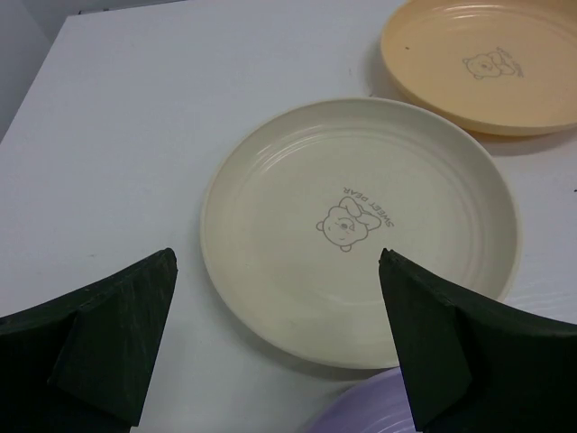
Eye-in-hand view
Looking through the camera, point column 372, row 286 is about 8.5 in away.
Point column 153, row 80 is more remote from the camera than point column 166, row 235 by 4.0 in.
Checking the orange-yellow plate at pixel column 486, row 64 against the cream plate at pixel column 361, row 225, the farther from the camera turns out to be the orange-yellow plate.
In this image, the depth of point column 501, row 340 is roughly 2.5 in.
